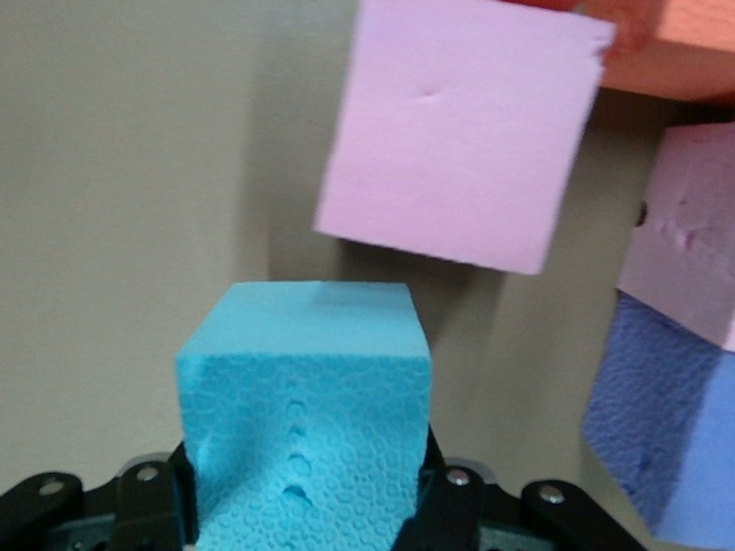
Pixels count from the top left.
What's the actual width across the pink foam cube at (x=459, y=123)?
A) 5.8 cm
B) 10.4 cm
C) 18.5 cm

A)

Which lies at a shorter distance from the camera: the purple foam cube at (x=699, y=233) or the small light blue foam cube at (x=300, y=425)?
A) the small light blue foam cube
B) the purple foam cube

A)

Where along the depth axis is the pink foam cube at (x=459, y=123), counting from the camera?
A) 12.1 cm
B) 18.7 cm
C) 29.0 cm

A)

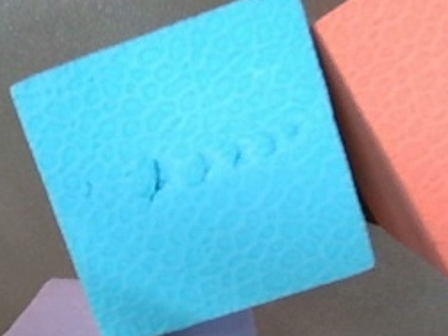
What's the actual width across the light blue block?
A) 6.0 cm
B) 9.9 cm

A)

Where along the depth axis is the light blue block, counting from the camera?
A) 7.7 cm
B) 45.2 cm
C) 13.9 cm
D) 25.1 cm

C)

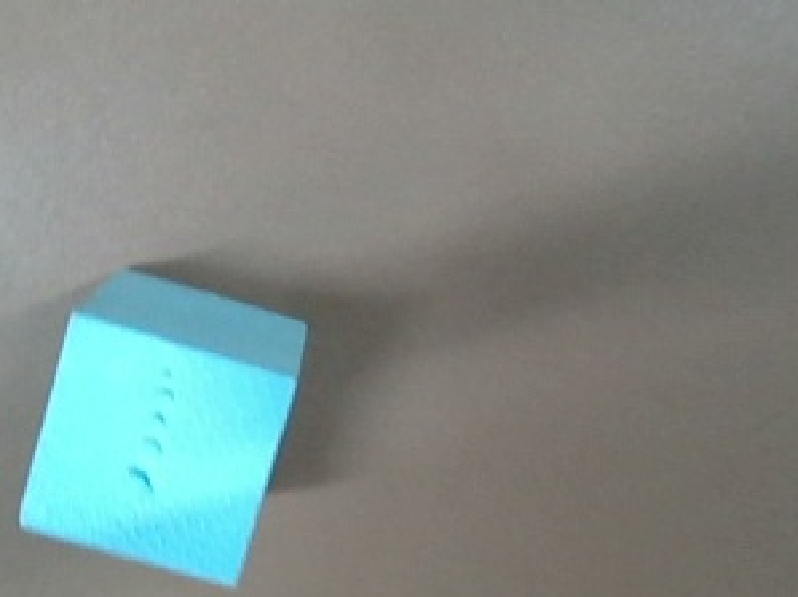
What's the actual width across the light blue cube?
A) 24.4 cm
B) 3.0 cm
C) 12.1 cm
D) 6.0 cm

D)

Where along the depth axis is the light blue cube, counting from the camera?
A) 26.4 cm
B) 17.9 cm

A)

